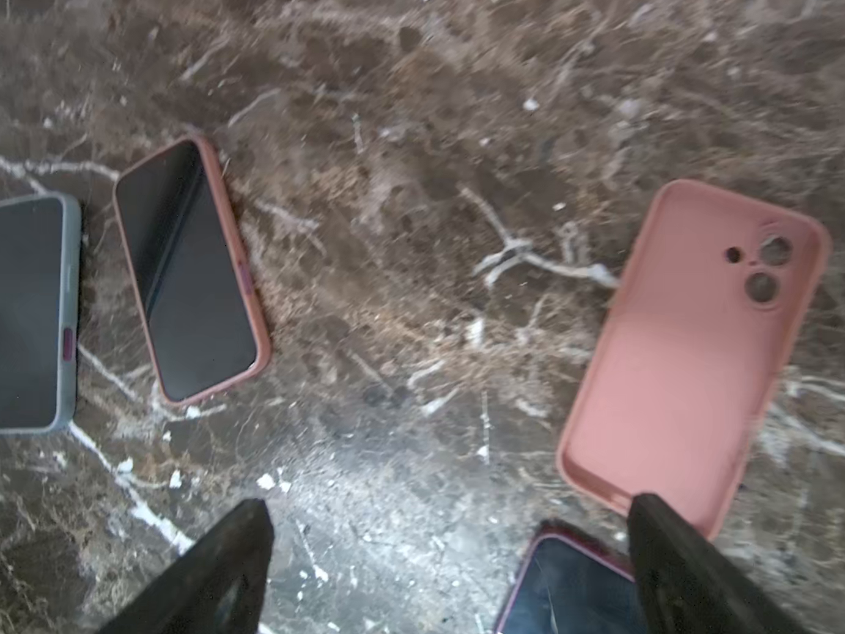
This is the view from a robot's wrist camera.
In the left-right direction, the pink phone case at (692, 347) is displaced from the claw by 11.9 cm right.
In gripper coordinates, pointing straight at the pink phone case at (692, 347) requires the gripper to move down.
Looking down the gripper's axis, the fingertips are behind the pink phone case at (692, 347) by 10.1 cm.
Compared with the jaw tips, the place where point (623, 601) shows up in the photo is lower.
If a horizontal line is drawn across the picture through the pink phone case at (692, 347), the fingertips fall below it.
